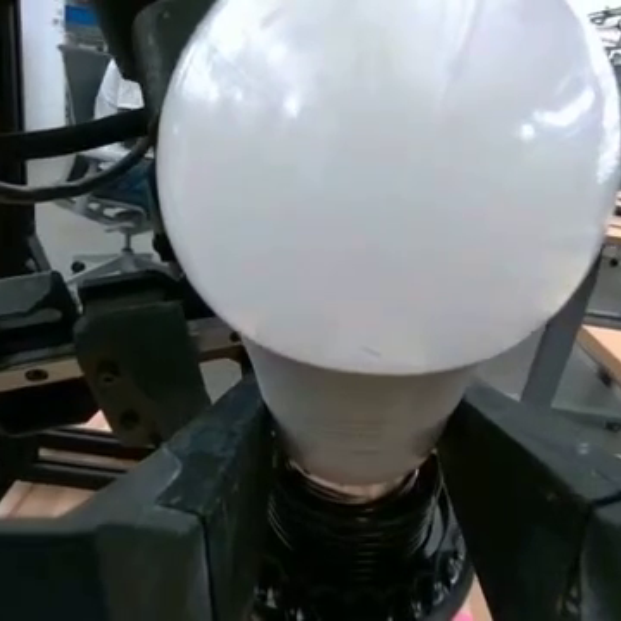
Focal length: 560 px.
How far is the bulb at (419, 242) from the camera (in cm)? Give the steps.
True span ~ 5.0 cm
Edges: (173, 242), (601, 242)
Span in the image = 601 - 173 = 428 px
Distance from the camera = focal length * true span / span in the image = 560 * 5.0 / 428 = 6.5 cm
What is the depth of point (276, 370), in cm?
7.6
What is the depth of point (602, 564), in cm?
5.7
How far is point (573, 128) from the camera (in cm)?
6.1
